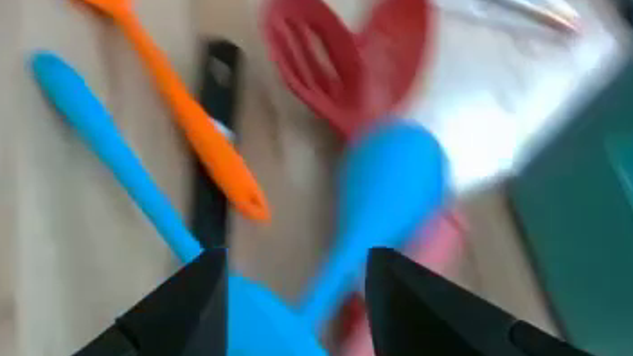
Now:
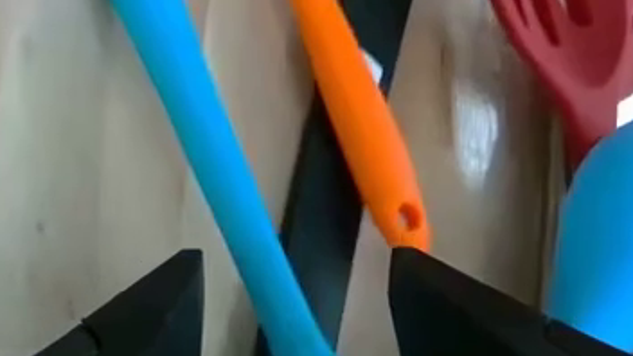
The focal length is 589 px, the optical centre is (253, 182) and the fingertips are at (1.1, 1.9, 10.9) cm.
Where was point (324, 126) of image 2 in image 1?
[200, 165]
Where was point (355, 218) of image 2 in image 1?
[222, 207]
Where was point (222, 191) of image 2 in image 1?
[152, 207]
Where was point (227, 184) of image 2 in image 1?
[154, 203]
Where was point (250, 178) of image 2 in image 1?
[165, 198]
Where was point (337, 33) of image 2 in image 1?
[198, 116]
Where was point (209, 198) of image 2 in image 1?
[146, 212]
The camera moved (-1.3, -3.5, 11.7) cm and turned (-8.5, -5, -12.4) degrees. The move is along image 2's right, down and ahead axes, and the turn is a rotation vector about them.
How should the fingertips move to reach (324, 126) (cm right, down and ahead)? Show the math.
Match in image 1: (200, 165)
Lens distortion: small
Corrected for the turn = (200, 165) rotated by (8.5, 5, 12.4) degrees = (265, 72)
Shift in x = 265 − 324 = -59 px
Pixels from centre = 265 − 253 = 12 px
Depth = (focal length × move right − pixels from centre × move ahead) ÷ shift = (589 × (-1.3) − 12 × 11.7) ÷ (-59) = (-765.7 − 140.4) ÷ (-59) = -906.1 ÷ (-59) = 15.4 cm
Right of the camera = (x − centre x) × depth ÷ focal length = (324 − 253) × 15.4 ÷ 589 = 1.9 cm
Down from the camera = (y − centre y) × depth ÷ focal length = (126 − 182) × 15.4 ÷ 589 = -1.5 cm
From the fingertips = (right, down, depth) − fingertips = (1.9, -1.5, 15.4) − (1.1, 1.9, 10.9) = (0.8, -3.4, 4.5) cm
Is that point where the fingertips would close? no
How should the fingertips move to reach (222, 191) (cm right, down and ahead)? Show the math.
Match in image 1: (152, 207)
Lens distortion: small
Corrected for the turn = (152, 207) rotated by (8.5, 5, 12.4) degrees = (210, 103)
Shift in y = 103 − 191 = -88 px
Pixels from centre = 103 − 182 = -79 px
Depth = (focal length × move down − pixels from centre × move ahead) ÷ shift = (589 × (-3.5) − (-79) × 11.7) ÷ (-88) = (-2061.5 − (-924.3)) ÷ (-88) = -1137.2 ÷ (-88) = 12.9 cm
Right of the camera = (x − centre x) × depth ÷ focal length = (222 − 253) × 12.9 ÷ 589 = -0.7 cm
Down from the camera = (y − centre y) × depth ÷ focal length = (191 − 182) × 12.9 ÷ 589 = 0.2 cm
From the fingertips = (right, down, depth) − fingertips = (-0.7, 0.2, 12.9) − (1.1, 1.9, 10.9) = (-1.8, -1.7, 2.0) cm
Is that point where the fingertips would close? no
